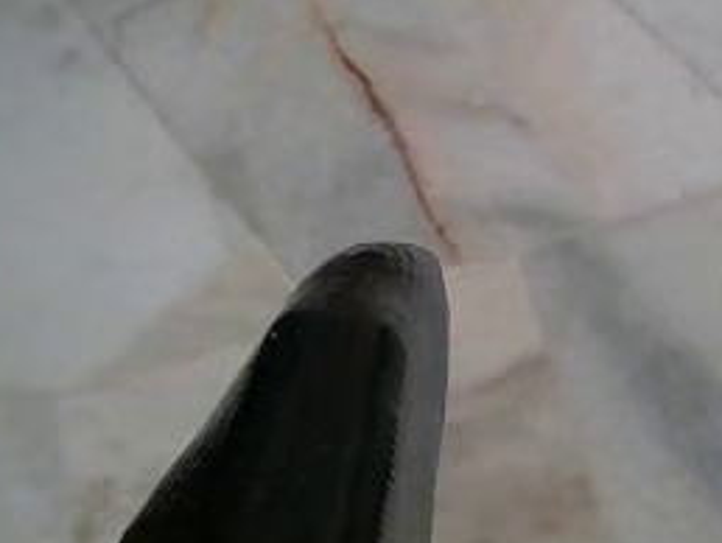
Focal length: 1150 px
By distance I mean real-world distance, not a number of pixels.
Euclidean the point at [650, 26]–the point at [211, 239] ... 13.7 inches
Euclidean the point at [709, 166]–the point at [177, 258] ... 14.7 inches
Euclidean the point at [530, 144]–the point at [689, 508] ... 10.7 inches
camera-to-point at [530, 144] distance ... 30.9 inches
z offset the point at [650, 26] from the point at [689, 508] ... 5.6 inches
depth at the point at [709, 166] ... 29.4 inches
lens-to-point at [177, 258] distance ... 32.1 inches
